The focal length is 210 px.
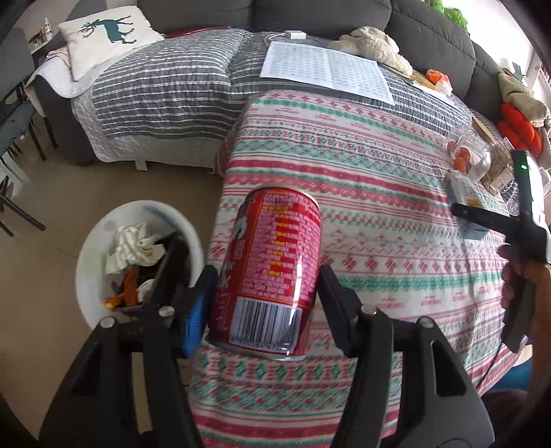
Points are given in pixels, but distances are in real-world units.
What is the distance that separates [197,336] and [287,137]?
29.5 centimetres

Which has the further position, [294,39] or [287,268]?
[294,39]

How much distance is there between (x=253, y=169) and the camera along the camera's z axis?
27.1 centimetres

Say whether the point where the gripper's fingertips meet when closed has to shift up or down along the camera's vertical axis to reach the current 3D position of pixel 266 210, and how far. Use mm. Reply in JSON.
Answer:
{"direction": "up", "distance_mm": 38}

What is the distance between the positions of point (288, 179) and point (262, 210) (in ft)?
0.55

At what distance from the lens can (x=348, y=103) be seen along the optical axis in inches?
14.42

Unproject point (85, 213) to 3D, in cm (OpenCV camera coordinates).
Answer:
(-65.3, -1.2, 55.5)

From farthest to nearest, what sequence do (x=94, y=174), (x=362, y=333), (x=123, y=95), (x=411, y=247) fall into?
(x=94, y=174)
(x=123, y=95)
(x=411, y=247)
(x=362, y=333)

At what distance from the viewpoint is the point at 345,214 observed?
0.24 metres

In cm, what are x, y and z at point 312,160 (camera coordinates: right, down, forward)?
(6.3, -7.9, 28.6)

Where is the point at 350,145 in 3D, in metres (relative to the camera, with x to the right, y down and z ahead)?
(0.137, -0.116, 0.313)

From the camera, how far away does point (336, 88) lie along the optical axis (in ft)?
1.16

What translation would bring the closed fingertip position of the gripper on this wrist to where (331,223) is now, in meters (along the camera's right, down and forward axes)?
(0.075, -0.028, 0.106)

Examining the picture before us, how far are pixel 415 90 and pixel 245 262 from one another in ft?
1.99

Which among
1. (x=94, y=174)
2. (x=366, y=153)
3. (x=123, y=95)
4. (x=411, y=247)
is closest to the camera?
(x=411, y=247)

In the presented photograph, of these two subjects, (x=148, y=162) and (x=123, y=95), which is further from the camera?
(x=148, y=162)

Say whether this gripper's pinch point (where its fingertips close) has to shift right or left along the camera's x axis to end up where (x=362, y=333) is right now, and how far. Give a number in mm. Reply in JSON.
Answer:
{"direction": "right", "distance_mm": 35}

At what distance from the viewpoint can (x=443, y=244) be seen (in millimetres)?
233

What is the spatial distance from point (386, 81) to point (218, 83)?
397 mm

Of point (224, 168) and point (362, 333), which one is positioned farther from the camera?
point (224, 168)

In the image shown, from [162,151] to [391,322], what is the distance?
0.65 metres

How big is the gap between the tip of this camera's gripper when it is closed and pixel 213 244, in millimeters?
107

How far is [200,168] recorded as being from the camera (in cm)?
66.4

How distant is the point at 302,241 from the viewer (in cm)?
9.9

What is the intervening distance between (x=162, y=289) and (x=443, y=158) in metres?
0.57

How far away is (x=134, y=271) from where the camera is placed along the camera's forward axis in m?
0.25

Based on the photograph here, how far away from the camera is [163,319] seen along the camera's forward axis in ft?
0.22
